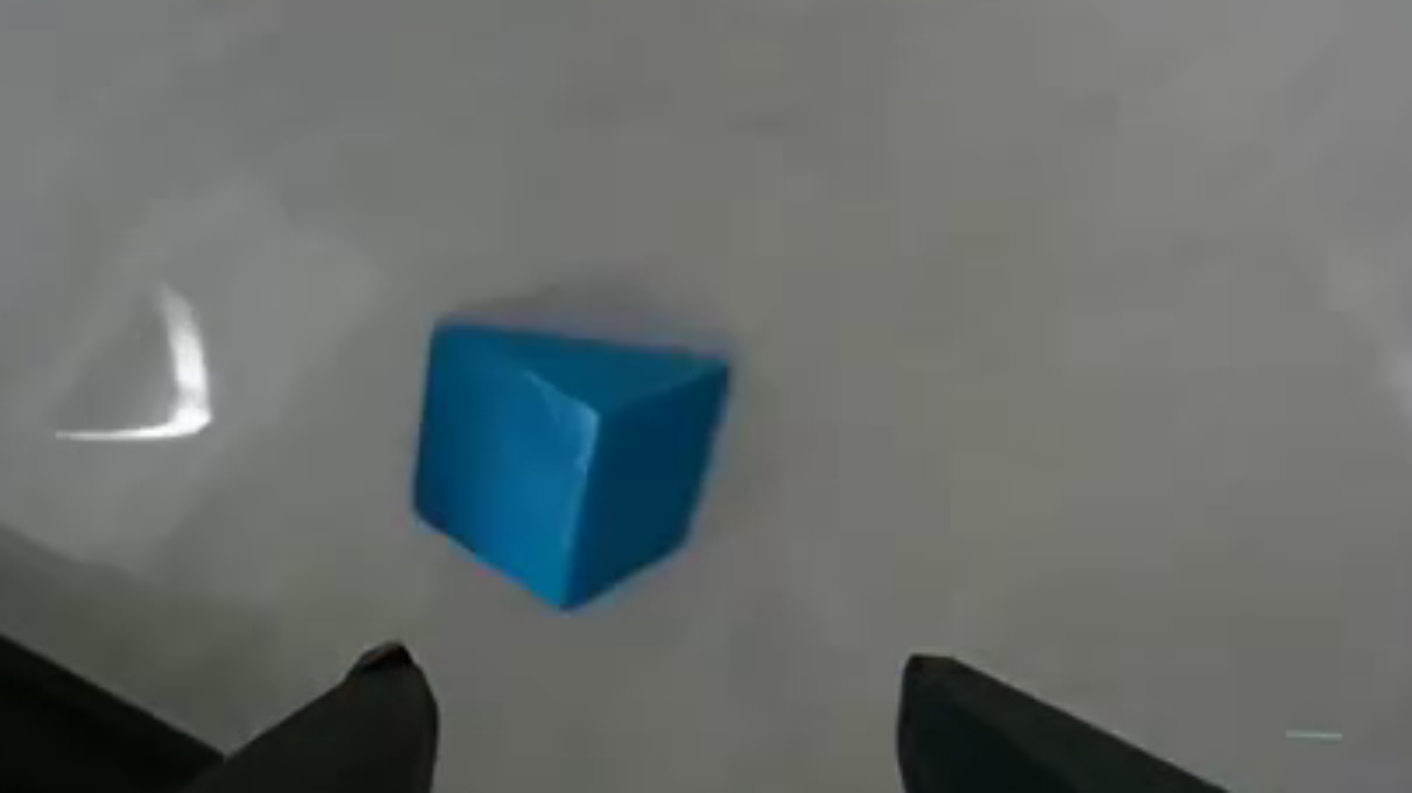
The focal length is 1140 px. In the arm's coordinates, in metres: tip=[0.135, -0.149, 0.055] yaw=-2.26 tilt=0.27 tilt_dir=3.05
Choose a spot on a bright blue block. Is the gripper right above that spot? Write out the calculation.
Bright blue block: at (567, 459)
Spot straight below the gripper: (590, 448)
Gap right in the image ≈ -0.002 m
Gap up in the image ≈ -0.002 m
Image right, in the arm's axes = (cos(yaw), sin(yaw)) = (cos(-2.26), sin(-2.26)) = (-0.636, -0.772)
Image up, in the arm's axes = (-sin(yaw), cos(yaw)) = (0.772, -0.636)
Move = gap right × image right + gap up × image up = -0.002 × (-0.636, -0.772) + (-0.002) × (0.772, -0.636) = (0.000, 0.003) m
New position = tip + move = (0.135, -0.149) + (0.000, 0.003) = (0.135, -0.146) m
Distance to move = √(0.000² + 0.003²) = 0.003 m
Lined up (within 0.02 m)? 0.003 < 0.02, so yes
